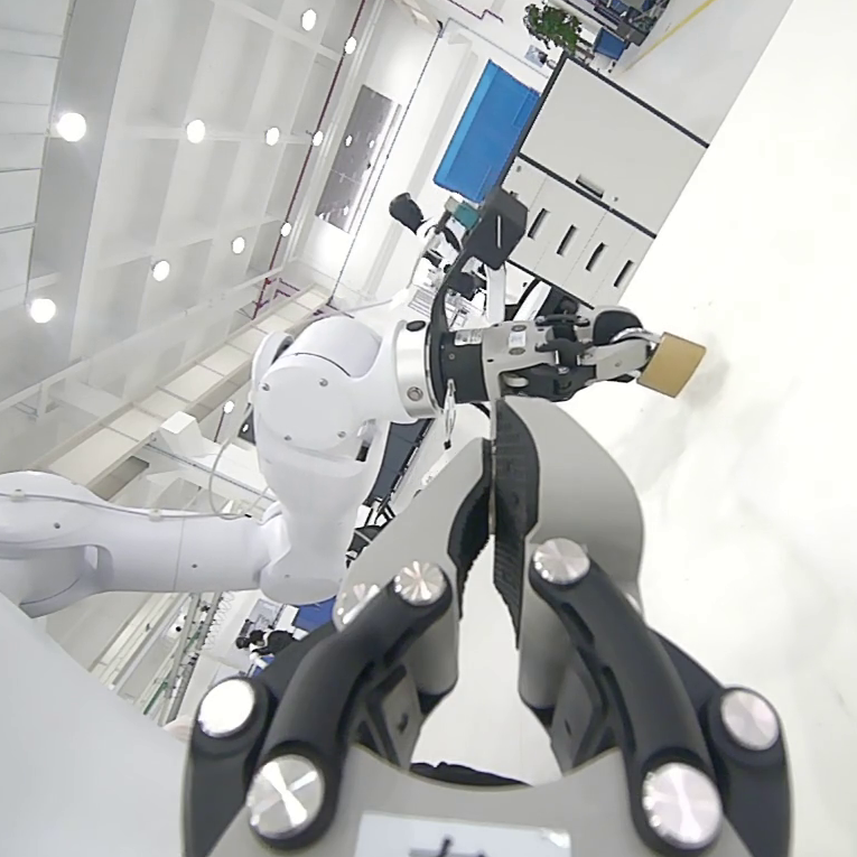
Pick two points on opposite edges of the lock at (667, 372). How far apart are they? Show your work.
Real span ≈ 4.1 cm
Edges: (657, 391), (686, 339)
Apparent span = √((686 - 657)² + (391 - 339)²) = 60 px
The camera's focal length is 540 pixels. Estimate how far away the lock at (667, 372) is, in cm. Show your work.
Distance = focal length · real span / apparent span = 540 · 4.1 / 60 = 36.9 cm
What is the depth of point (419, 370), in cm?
38.8
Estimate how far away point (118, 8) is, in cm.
304.9
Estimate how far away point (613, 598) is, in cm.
8.1
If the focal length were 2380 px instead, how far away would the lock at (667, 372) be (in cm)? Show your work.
Distance = focal length · real span / apparent span = 2380 · 4.1 / 60 = 162.6 cm
